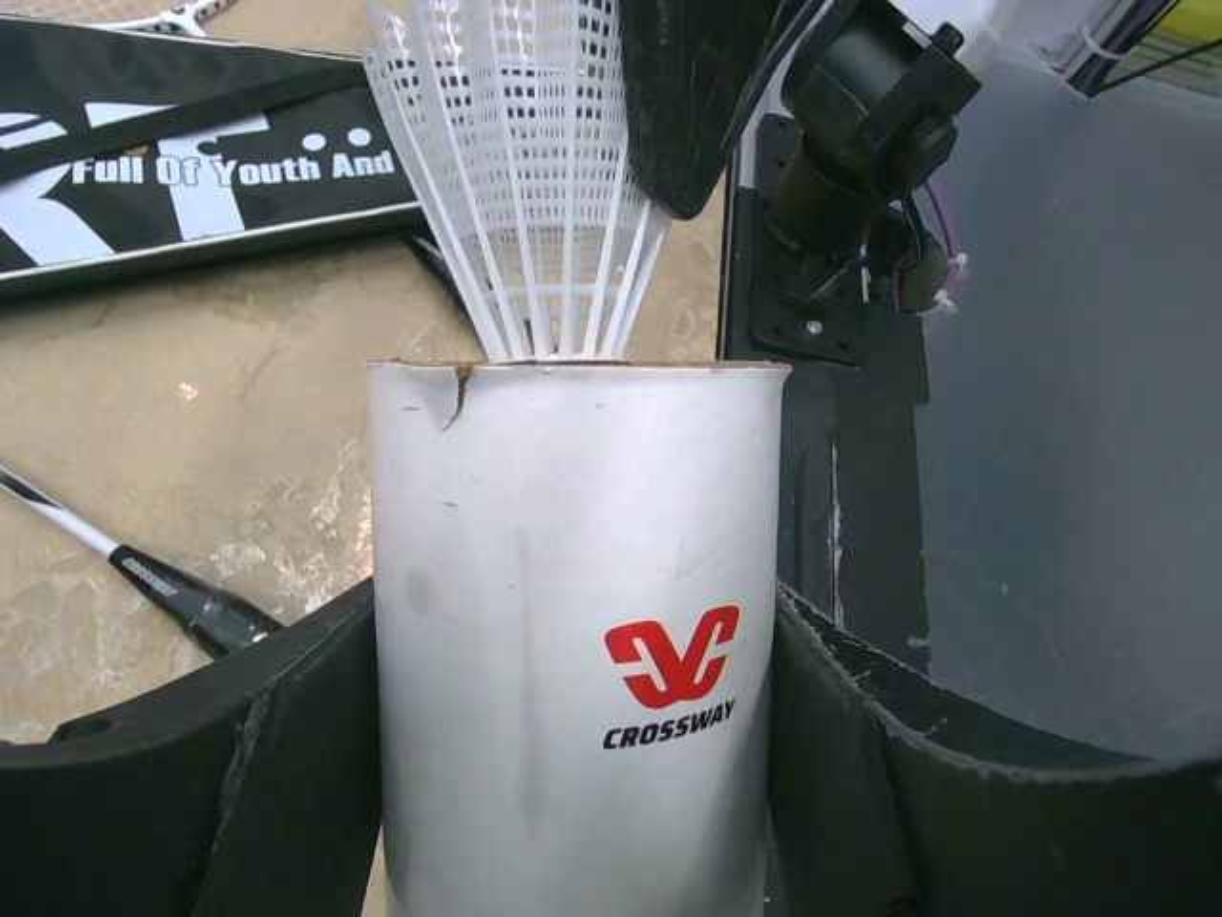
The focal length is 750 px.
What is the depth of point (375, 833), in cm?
11.6
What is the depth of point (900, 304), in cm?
46.9
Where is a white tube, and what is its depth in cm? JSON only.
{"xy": [566, 505], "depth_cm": 8.7}
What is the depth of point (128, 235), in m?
0.348
